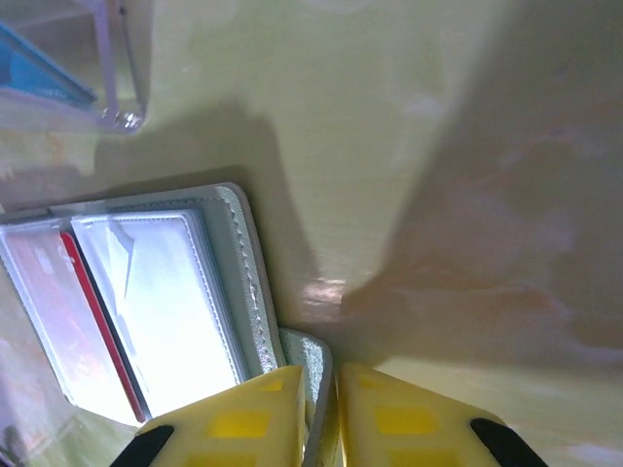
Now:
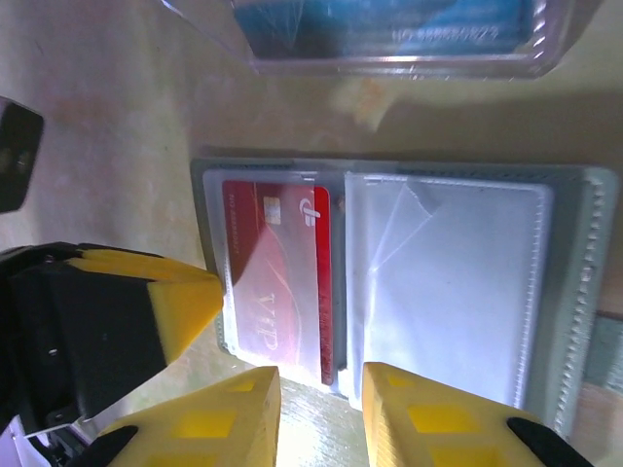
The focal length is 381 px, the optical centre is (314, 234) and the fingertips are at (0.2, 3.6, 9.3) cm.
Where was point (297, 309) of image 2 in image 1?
[95, 351]
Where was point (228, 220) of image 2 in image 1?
[22, 275]
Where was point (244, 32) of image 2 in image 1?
out of view
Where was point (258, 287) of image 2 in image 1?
[65, 336]
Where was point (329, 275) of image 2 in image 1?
[102, 316]
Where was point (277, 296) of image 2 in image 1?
[79, 341]
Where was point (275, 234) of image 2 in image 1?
[55, 284]
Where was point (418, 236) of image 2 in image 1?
[133, 272]
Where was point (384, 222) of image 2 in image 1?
[109, 262]
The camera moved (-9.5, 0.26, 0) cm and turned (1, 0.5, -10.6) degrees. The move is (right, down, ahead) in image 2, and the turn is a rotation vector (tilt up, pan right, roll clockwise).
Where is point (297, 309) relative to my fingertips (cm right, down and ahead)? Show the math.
Match in image 1: (95, 351)
Lens distortion: small
With the camera's turn undone = (95, 351) rotated by (-1, -0.5, 10.6) degrees = (71, 316)
Shift in x = 71 - 297 = -226 px
Pixels from centre = 71 - 314 = -243 px
Depth = (focal length * move right - pixels from centre * move ahead) / shift = (381 * (-9.5) - (-243) * 0) / (-226) = (-3619.5 - 0) / (-226) = -3619.5 / (-226) = 16.0 cm
Right of the camera = (x - centre x) * depth / focal length = (297 - 314) * 16.0 / 381 = -0.7 cm
Down from the camera = (y - centre y) * depth / focal length = (309 - 234) * 16.0 / 381 = 3.1 cm
Offset = (right, down, depth) - fingertips = (-0.7, 3.1, 16.0) - (0.2, 3.6, 9.3) = (-0.9, -0.5, 6.7) cm
Between the fingers? no
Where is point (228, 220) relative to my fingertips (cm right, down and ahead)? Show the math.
Match in image 1: (22, 275)
Lens distortion: small
With the camera's turn undone = (22, 275) rotated by (-1, -0.5, 10.6) degrees = (13, 227)
Shift in x = 13 - 228 = -215 px
Pixels from centre = 13 - 314 = -301 px
Depth = (focal length * move right - pixels from centre * move ahead) / shift = (381 * (-9.5) - (-301) * 0) / (-215) = (-3619.5 - 0) / (-215) = -3619.5 / (-215) = 16.8 cm
Right of the camera = (x - centre x) * depth / focal length = (228 - 314) * 16.8 / 381 = -3.8 cm
Down from the camera = (y - centre y) * depth / focal length = (220 - 234) * 16.8 / 381 = -0.6 cm
Offset = (right, down, depth) - fingertips = (-3.8, -0.6, 16.8) - (0.2, 3.6, 9.3) = (-4.0, -4.2, 7.5) cm
Between the fingers? no
